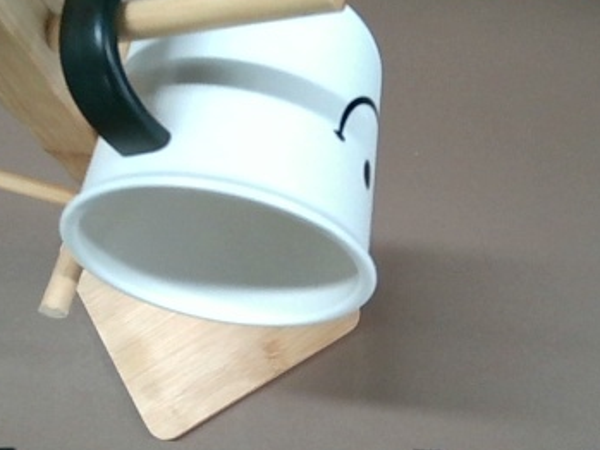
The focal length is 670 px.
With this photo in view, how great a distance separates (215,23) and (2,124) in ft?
1.38

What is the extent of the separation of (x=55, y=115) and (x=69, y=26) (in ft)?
0.16

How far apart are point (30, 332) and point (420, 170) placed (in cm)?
30.1

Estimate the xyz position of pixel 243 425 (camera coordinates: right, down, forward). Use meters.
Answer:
(-0.038, 0.132, 0.434)

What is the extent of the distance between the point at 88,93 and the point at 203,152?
0.104ft

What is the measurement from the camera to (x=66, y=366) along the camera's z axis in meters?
0.45

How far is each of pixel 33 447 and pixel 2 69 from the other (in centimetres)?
33.8

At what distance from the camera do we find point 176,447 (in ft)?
1.41

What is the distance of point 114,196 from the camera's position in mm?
181

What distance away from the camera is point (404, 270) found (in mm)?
462

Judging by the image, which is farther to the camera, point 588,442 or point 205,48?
point 588,442

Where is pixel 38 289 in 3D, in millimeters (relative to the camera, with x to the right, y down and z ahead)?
(-189, 47, 469)

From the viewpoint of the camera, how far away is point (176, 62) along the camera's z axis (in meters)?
0.18

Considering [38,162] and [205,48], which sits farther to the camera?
[38,162]

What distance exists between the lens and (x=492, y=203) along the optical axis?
0.47m

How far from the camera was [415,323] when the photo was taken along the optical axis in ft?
1.48

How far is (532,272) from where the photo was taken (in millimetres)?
458

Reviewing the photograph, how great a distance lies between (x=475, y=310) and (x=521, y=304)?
31 millimetres

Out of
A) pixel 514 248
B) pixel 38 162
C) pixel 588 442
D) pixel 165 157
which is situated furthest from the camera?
pixel 38 162

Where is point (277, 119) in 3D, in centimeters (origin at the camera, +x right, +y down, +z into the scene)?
(-0.6, -2.8, 17.8)

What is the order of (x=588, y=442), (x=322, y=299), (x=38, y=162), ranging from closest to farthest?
(x=322, y=299), (x=588, y=442), (x=38, y=162)

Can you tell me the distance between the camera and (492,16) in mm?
520

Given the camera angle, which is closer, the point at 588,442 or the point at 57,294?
the point at 57,294
